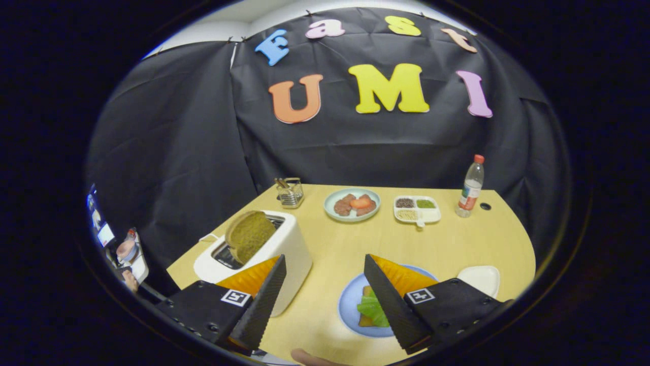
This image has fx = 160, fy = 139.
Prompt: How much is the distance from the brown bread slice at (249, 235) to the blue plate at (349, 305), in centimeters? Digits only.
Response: 23.6

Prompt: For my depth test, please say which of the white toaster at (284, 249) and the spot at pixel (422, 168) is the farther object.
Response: spot at pixel (422, 168)

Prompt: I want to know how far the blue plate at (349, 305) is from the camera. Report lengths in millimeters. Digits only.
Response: 228

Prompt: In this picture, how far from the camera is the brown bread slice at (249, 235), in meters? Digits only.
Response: 0.222

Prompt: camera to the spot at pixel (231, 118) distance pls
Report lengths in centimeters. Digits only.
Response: 81.8

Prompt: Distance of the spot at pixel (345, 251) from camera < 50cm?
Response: Yep

